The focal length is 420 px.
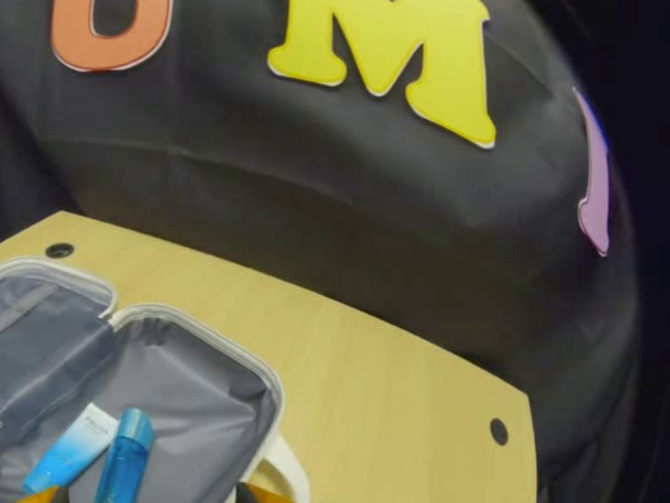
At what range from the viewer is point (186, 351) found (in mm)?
373

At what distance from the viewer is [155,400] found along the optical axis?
337 millimetres

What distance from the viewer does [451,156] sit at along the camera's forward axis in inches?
24.87

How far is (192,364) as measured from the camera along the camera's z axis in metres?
0.373

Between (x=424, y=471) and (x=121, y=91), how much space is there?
2.531 feet

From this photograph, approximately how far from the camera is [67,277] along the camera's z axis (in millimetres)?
449

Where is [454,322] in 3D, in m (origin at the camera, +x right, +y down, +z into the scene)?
(0.221, 0.122, 0.728)

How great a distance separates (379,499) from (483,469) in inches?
6.77

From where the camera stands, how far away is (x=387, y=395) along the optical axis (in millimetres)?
528

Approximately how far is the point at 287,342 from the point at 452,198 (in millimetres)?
364

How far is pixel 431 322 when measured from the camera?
73.4 cm

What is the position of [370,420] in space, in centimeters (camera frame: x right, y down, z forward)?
(5.6, 22.0, 47.8)

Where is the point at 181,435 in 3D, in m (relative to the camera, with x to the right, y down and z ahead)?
(-0.127, 0.183, 0.316)

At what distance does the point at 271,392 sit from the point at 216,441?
7.1cm

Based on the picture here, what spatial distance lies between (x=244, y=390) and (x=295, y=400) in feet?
0.443

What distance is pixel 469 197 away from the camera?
645 millimetres

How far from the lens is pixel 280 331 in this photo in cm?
58.7
